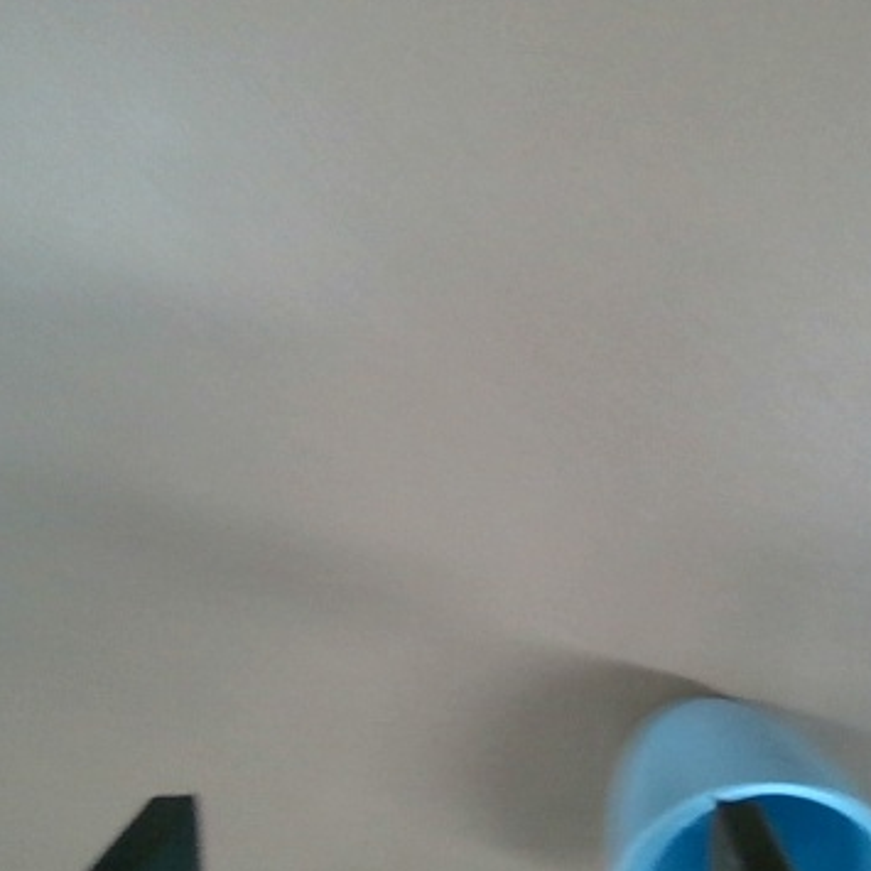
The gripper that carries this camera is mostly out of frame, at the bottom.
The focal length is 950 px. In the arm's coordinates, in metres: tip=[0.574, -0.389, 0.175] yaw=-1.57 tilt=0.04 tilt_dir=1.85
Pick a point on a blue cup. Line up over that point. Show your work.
Blue cup: pixel (705, 752)
Going straight down, the gripper lands at: (502, 636)
Offset right in the image: about 0.060 m
Offset up in the image: about -0.019 m
Image right, in the arm's axes = (cos(yaw), sin(yaw)) = (cos(-1.57), sin(-1.57)) = (0.001, -1.000)
Image up, in the arm's axes = (-sin(yaw), cos(yaw)) = (1.000, 0.001)
Move = offset right * image right + offset up * image up = 0.060 * (0.001, -1.000) + (-0.019) * (1.000, 0.001) = (-0.019, -0.060) m
Goal = tip + move = (0.574, -0.389) + (-0.019, -0.060) = (0.555, -0.449) m
Distance to move = sqrt((-0.019)^2 + (-0.060)^2) = 0.063 m
Lined up to begin with (within 0.02 m)? 0.063 >= 0.02, so no
